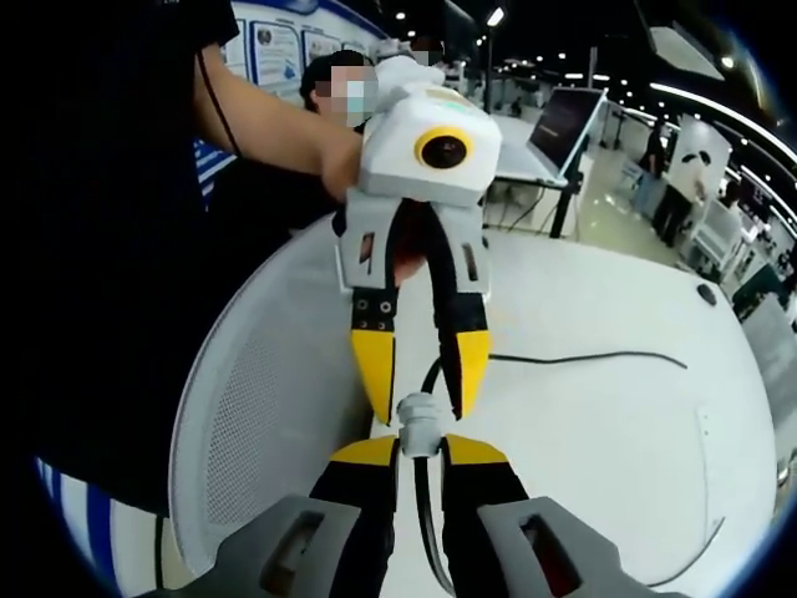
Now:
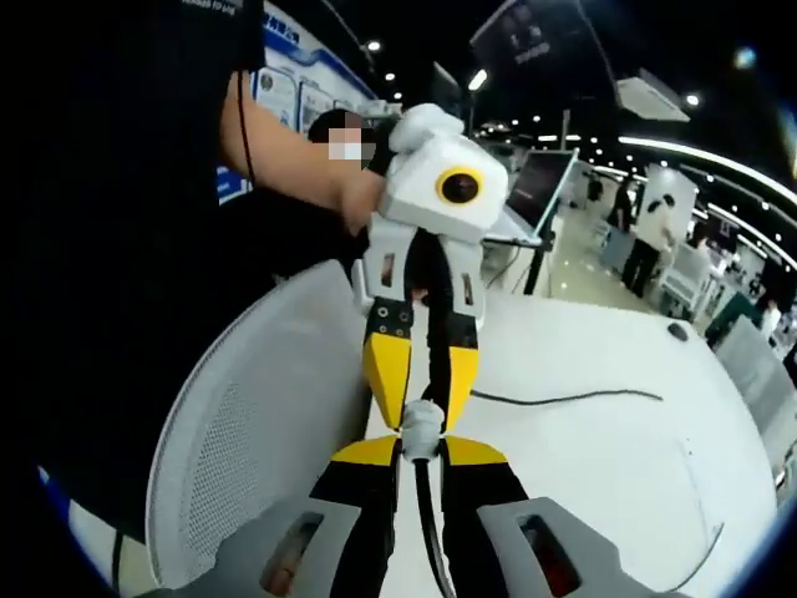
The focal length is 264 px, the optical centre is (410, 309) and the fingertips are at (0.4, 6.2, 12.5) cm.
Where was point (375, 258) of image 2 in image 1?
[352, 240]
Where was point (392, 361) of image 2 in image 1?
[375, 359]
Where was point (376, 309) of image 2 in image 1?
[355, 301]
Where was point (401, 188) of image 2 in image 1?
[376, 159]
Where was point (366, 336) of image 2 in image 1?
[351, 326]
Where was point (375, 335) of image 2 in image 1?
[355, 332]
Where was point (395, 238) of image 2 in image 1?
[375, 214]
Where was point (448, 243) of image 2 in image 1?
[443, 210]
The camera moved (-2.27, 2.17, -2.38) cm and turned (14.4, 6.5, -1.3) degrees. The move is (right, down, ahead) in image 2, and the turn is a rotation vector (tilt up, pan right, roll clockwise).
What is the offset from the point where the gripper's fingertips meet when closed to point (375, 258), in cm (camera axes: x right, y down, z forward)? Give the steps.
Match in image 1: (352, 240)
Lens distortion: small
Corrected for the turn = (352, 240) rotated by (-14.4, -6.5, 1.3) degrees = (323, 305)
Parallax in x = 323 − 375 = -52 px
Pixels from centre = 323 − 410 = -87 px
Depth = (focal length × move right − pixels from centre × move ahead) / parallax = (264 × (-2.27) − (-87) × (-2.38)) / (-52) = (-599.28 − 207.06) / (-52) = -806.34 / (-52) = 15.5 cm
Right of the camera = (x − centre x) × depth / focal length = (375 − 410) × 15.5 / 264 = -2.1 cm
Down from the camera = (y − centre y) × depth / focal length = (258 − 309) × 15.5 / 264 = -3.0 cm
Offset = (right, down, depth) − fingertips = (-2.1, -3.0, 15.5) − (0.4, 6.2, 12.5) = (-2.5, -9.2, 3.0) cm
Between the fingers? no
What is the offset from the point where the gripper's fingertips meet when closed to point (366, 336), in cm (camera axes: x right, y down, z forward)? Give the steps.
Match in image 1: (351, 326)
Lens distortion: small
Corrected for the turn = (351, 326) rotated by (-14.4, -6.5, 1.3) degrees = (313, 395)
Parallax in y = 395 − 336 = 59 px
Pixels from centre = 395 − 309 = 86 px
Depth = (focal length × move down − pixels from centre × move ahead) / parallax = (264 × 2.17 − 86 × (-2.38)) / 59 = (572.88 − (-204.68)) / 59 = 777.56 / 59 = 13.2 cm
Right of the camera = (x − centre x) × depth / focal length = (366 − 410) × 13.2 / 264 = -2.2 cm
Down from the camera = (y − centre y) × depth / focal length = (336 − 309) × 13.2 / 264 = 1.3 cm
Offset = (right, down, depth) − fingertips = (-2.2, 1.3, 13.2) − (0.4, 6.2, 12.5) = (-2.6, -4.9, 0.7) cm
Between the fingers? no
